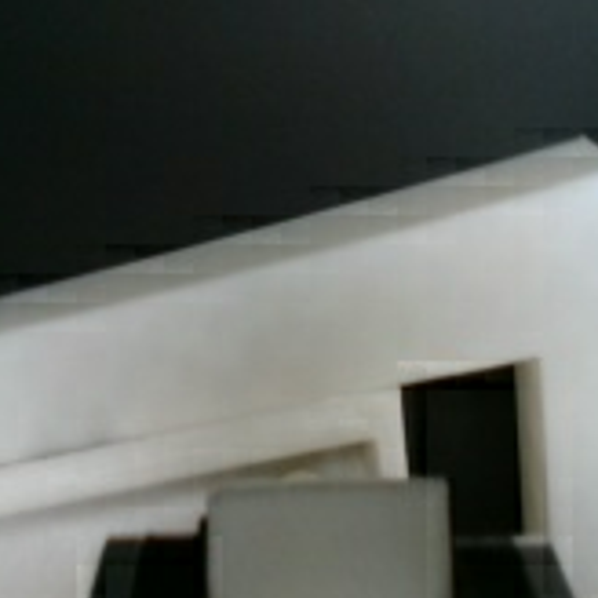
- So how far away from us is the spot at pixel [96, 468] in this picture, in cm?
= 14.4
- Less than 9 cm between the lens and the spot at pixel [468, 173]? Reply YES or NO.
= NO.
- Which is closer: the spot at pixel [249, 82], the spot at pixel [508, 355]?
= spot at pixel [508, 355]
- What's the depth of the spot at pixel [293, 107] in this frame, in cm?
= 15.1
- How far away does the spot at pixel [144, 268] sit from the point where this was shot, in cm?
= 15.6
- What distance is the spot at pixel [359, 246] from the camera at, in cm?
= 12.8
